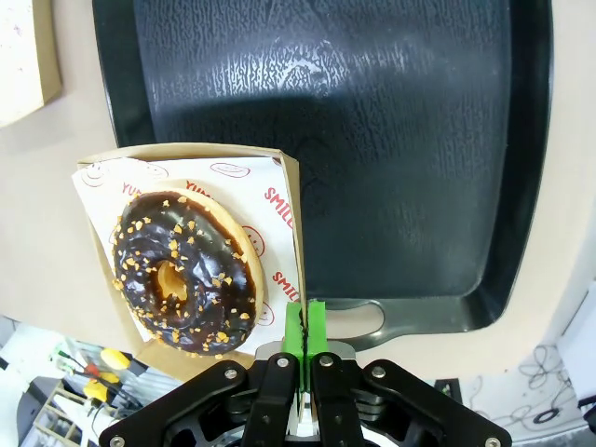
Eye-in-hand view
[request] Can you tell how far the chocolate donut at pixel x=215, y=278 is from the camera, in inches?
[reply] 5.1 in from the camera.
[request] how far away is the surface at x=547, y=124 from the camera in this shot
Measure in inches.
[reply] That's 6.3 in.
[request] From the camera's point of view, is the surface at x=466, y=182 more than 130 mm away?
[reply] Yes
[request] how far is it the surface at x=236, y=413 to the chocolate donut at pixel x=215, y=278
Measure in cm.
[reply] Somewhere around 5.4 cm.
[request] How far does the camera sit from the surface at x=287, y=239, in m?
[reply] The depth is 0.141 m.
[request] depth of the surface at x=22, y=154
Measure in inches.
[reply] 10.0 in.
